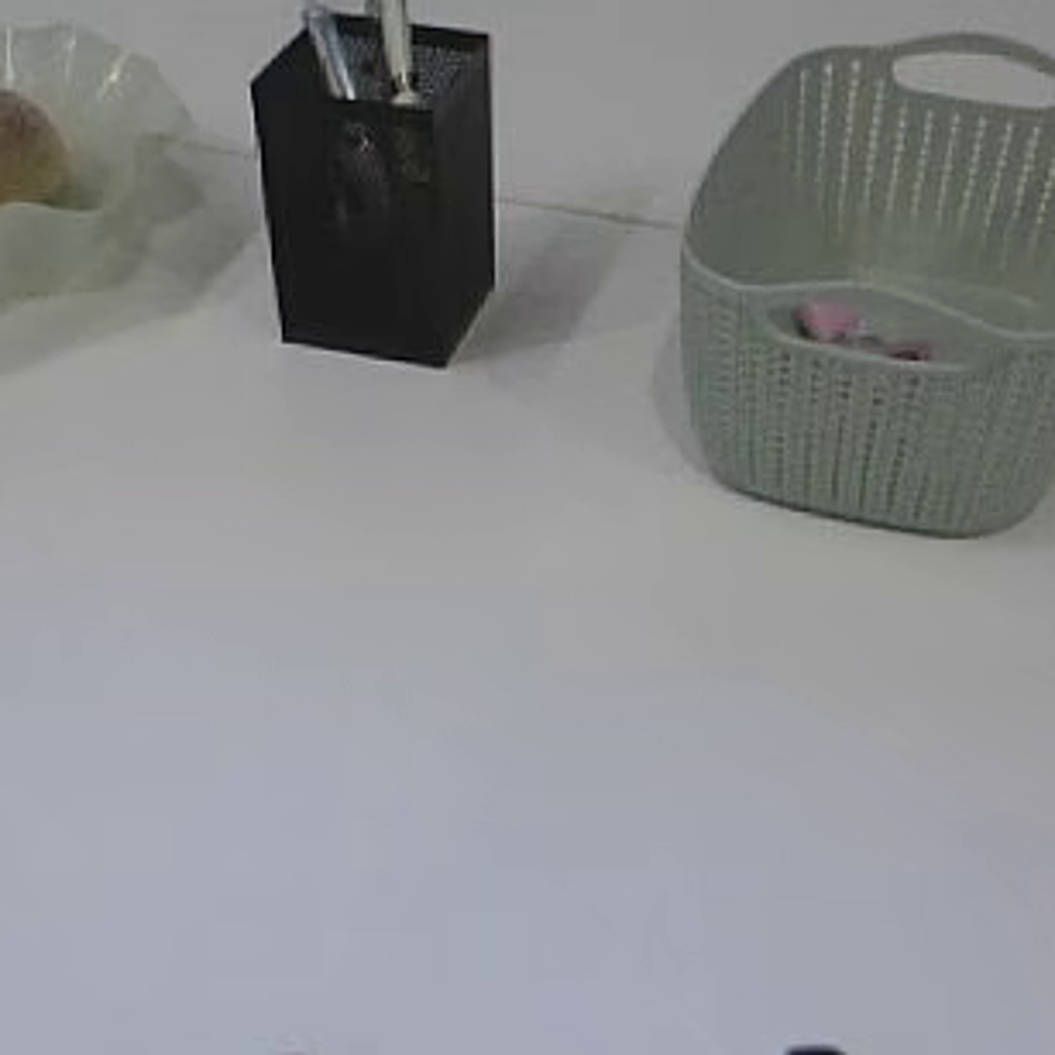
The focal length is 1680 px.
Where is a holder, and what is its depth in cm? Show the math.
Pixel: (379, 194)
Opposite edges: (265, 196), (492, 189)
Size in the image = sqrt((492 - 265)**2 + (196 - 189)**2) = 227 px
Real size ~ 9.1 cm
Distance from the camera = focal length * real size / size in the image = 1680 * 9.1 / 227 = 67.3 cm
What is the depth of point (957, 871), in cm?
49.3
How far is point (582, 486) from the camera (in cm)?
62.9
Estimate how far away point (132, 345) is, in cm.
69.8
